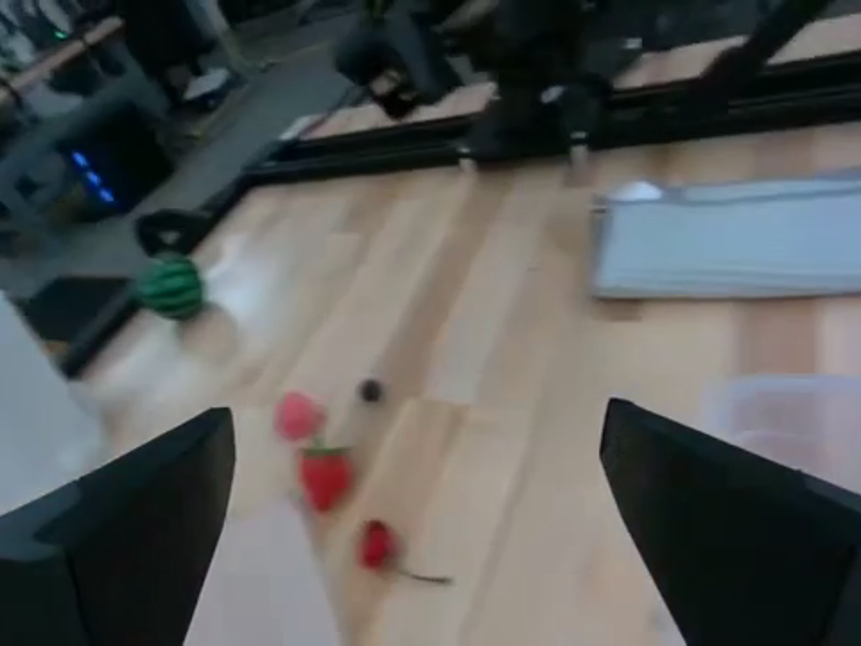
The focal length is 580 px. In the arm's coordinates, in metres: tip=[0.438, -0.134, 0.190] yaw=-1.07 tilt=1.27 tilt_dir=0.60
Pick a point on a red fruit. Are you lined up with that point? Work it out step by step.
Red fruit: at (325, 463)
Where the gripper would land if lowered vertically: below the image
Offset right in the image ~ -0.089 m
Offset up in the image ~ 0.143 m
Image right, in the arm's axes = (cos(yaw), sin(yaw)) = (cos(-1.07), sin(-1.07)) = (0.480, -0.877)
Image up, in the arm's axes = (-sin(yaw), cos(yaw)) = (0.877, 0.480)
Move = offset right * image right + offset up * image up = -0.089 * (0.480, -0.877) + 0.143 * (0.877, 0.480) = (0.083, 0.147) m
Goal = tip + move = (0.438, -0.134) + (0.083, 0.147) = (0.521, 0.013) m
Distance to move = sqrt(0.083**2 + 0.147**2) = 0.169 m
Lined up (within 0.02 m)? 0.169 >= 0.02, so no
